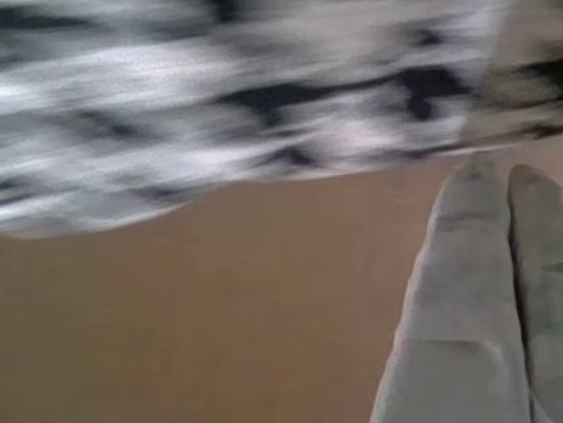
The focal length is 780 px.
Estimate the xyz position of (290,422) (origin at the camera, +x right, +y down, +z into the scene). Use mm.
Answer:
(5, 91, 342)

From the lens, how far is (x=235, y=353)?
329mm

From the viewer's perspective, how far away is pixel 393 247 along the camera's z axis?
28.4cm

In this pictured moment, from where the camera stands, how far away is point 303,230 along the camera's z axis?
290 millimetres

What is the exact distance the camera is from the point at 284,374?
32.9 cm

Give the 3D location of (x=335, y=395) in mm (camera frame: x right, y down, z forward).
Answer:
(24, 77, 328)

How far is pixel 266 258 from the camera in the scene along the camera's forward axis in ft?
0.987

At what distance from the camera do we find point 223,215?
11.67 inches

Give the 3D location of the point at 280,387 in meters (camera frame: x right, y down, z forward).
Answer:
(0.001, 0.073, 0.333)

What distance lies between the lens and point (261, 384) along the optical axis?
335 mm

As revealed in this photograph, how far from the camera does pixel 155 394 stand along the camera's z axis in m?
0.352

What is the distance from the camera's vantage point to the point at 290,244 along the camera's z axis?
11.64 inches

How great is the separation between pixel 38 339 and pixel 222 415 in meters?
0.083
